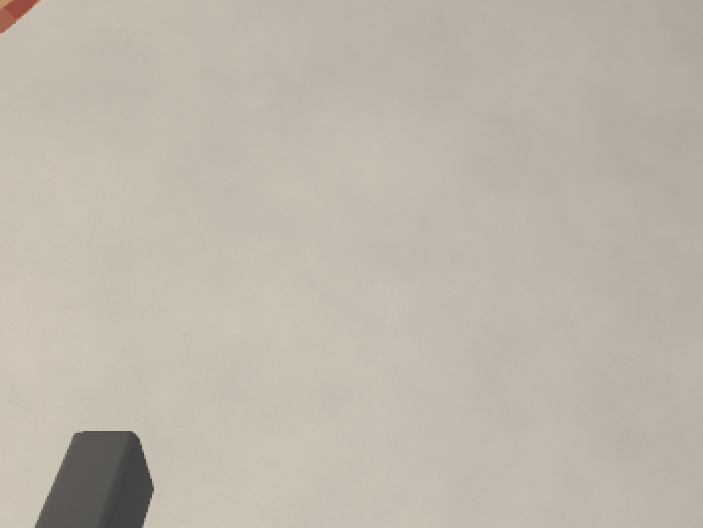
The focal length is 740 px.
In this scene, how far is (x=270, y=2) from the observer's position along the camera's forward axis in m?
0.34

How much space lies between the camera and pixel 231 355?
26.9cm

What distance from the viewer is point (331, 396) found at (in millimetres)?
268

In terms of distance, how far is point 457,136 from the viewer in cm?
32.3

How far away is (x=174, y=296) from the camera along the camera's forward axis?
27.4 centimetres

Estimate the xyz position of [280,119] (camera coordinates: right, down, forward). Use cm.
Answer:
(-3.0, -6.1, 31.2)

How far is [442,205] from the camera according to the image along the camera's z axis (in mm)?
308

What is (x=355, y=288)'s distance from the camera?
0.940 feet

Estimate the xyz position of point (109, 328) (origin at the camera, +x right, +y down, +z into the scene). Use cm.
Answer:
(-8.5, 2.2, 26.6)

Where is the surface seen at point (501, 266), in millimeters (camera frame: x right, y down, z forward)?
(62, 1, 301)

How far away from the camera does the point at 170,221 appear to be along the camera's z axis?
0.936 ft

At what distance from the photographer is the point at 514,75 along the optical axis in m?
0.34
